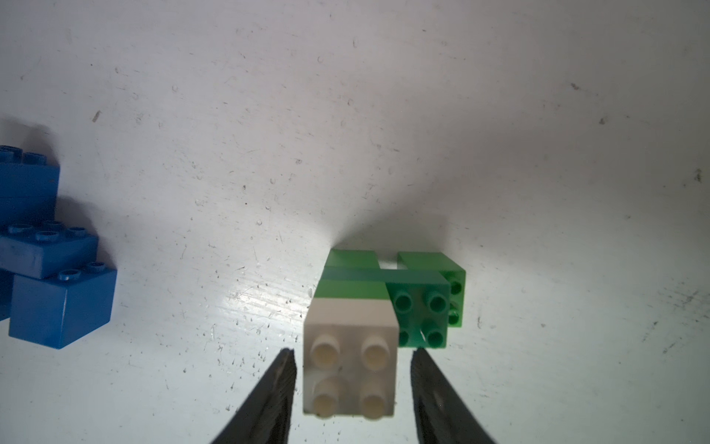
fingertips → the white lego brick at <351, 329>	0.8 in
